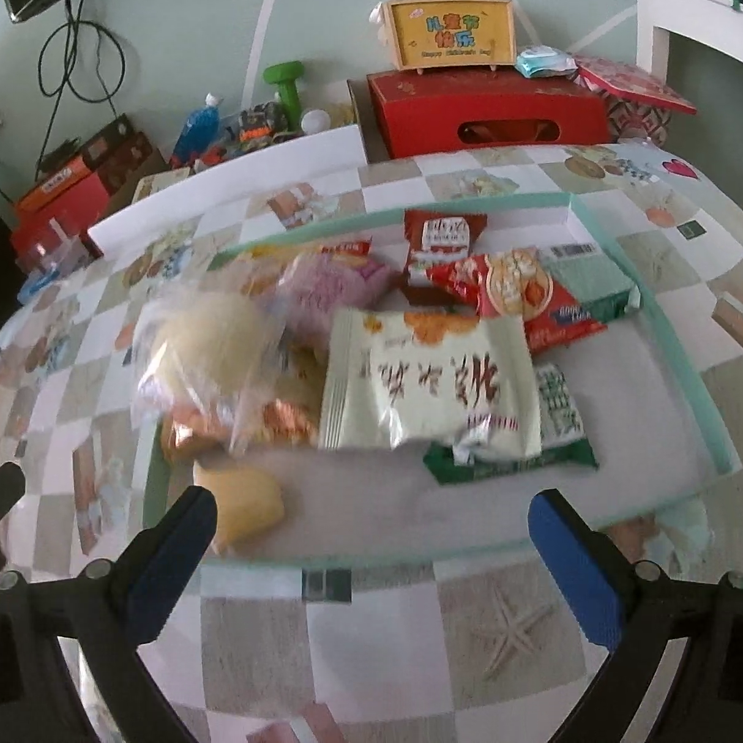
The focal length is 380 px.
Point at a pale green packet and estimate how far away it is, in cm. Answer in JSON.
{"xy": [431, 388], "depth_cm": 14.7}
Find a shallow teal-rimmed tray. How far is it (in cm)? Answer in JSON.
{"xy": [688, 364], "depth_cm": 14.8}
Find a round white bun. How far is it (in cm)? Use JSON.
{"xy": [210, 346], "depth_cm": 14.2}
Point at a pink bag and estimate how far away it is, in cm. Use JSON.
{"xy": [327, 284], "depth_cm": 19.3}
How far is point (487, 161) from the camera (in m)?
0.331
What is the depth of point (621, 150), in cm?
31.3
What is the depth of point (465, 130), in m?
0.407
